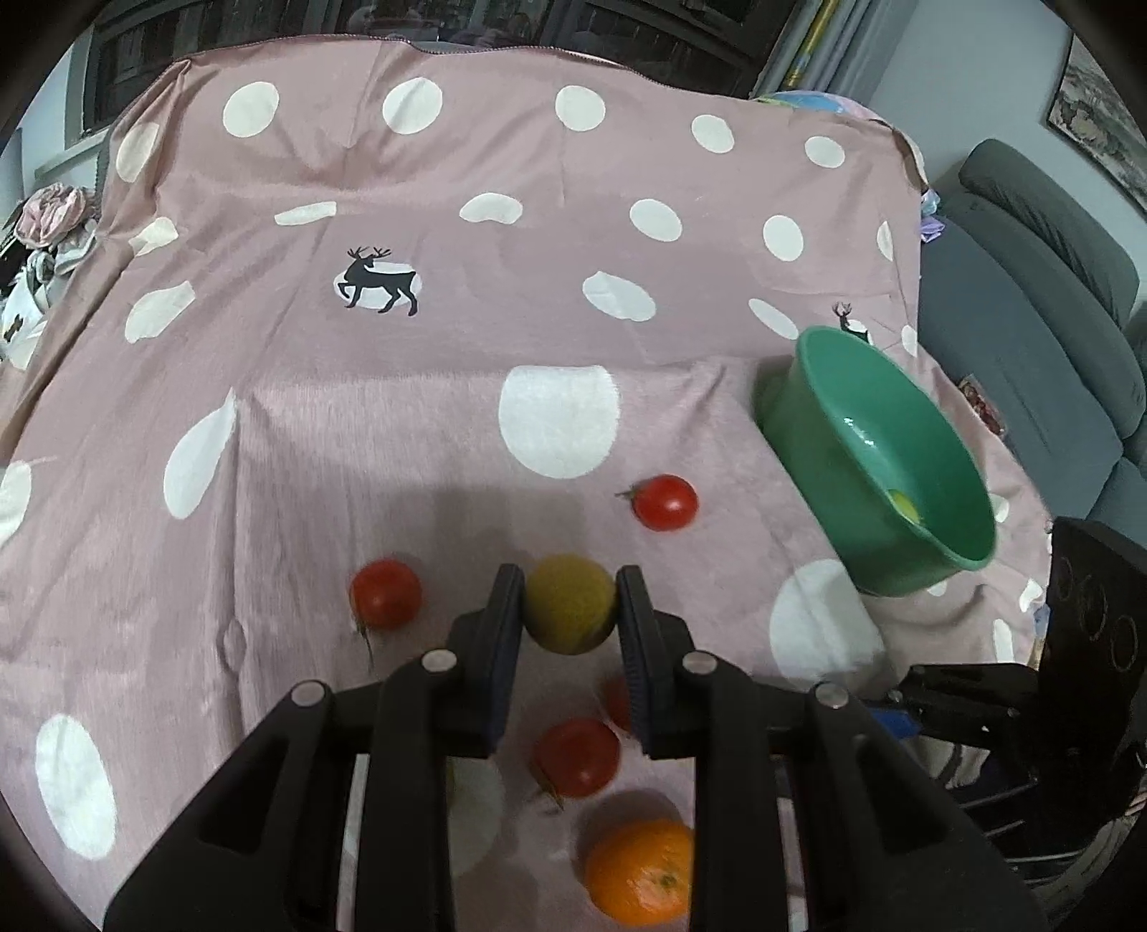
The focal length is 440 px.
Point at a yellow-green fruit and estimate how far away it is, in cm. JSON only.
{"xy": [570, 604], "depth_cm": 10.4}
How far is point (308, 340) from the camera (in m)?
0.217
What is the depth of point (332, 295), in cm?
25.5
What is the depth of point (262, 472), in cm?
15.3
